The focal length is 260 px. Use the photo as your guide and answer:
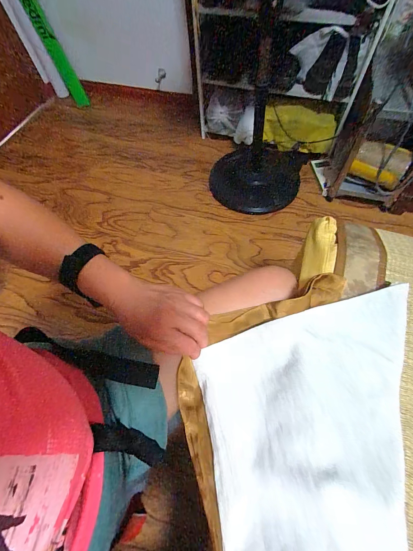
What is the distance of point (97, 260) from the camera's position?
13.41 inches

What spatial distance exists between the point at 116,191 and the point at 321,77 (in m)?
0.936

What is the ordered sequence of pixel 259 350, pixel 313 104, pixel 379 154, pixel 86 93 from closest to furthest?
pixel 259 350
pixel 379 154
pixel 313 104
pixel 86 93

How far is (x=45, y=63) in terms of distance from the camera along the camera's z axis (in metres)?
1.327

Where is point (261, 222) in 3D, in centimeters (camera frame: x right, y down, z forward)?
(22.5, -21.6, 105.1)

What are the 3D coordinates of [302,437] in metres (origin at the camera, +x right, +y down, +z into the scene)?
(0.102, 0.172, 0.276)

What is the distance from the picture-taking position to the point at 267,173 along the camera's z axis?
124.5 cm

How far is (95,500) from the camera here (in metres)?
0.284

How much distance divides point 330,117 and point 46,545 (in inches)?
53.30

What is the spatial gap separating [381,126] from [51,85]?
5.325 ft

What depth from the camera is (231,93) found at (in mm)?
1108

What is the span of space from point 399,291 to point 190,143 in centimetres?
125.5

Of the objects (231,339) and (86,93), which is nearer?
(231,339)

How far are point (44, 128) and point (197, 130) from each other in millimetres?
785

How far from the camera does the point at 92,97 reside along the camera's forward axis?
1456 mm

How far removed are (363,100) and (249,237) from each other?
651 mm

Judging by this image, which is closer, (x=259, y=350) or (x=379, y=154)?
(x=259, y=350)

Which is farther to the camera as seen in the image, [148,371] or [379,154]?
[379,154]

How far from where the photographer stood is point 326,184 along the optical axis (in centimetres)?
107.7

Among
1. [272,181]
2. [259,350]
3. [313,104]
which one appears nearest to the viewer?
[259,350]

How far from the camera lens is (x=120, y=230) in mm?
1066

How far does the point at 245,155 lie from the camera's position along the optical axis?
4.104 ft

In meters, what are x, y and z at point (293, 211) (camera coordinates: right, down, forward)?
(0.359, -0.267, 1.074)
